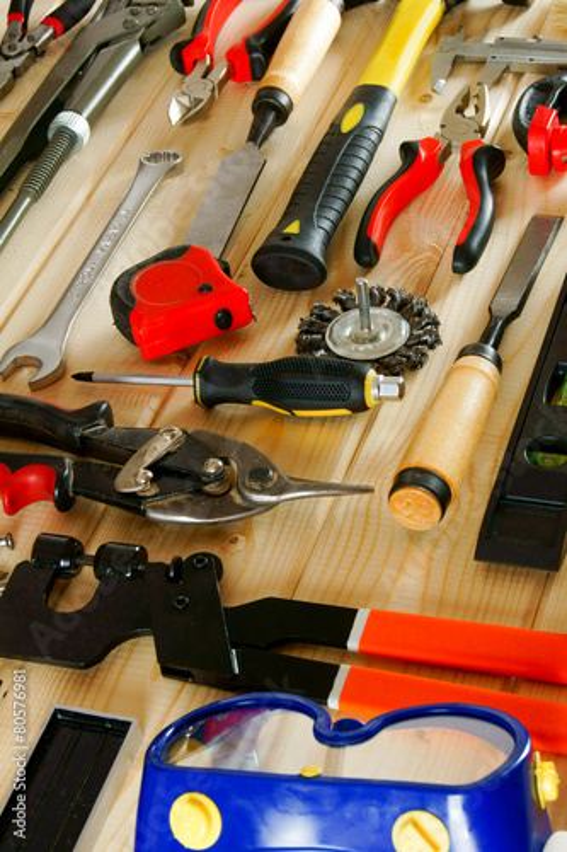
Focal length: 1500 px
The chisel with wooden handle at (467, 394) lies at roughly 30.6 inches from the camera.
The photo places the clear goggle lens at a depth of 24.9 inches.
Looking through the camera, the screwdriver at (281, 385) is about 32.0 inches away.
